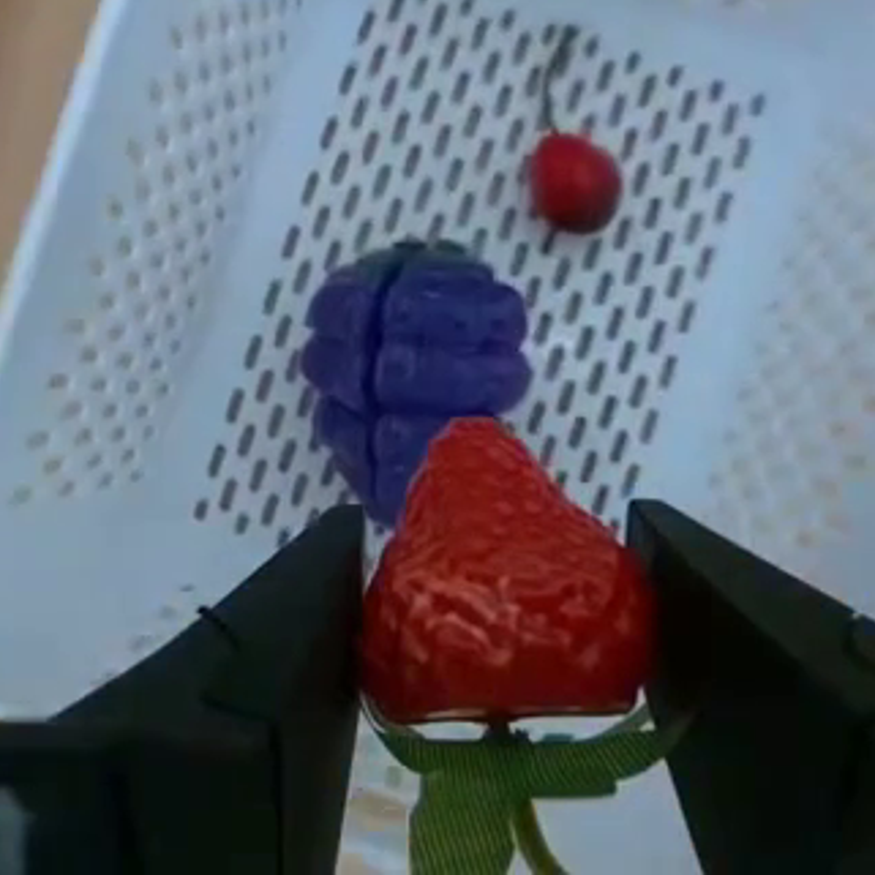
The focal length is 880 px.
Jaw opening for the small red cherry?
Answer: 2.1 cm
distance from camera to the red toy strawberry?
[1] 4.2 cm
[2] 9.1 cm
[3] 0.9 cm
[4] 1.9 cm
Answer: 2
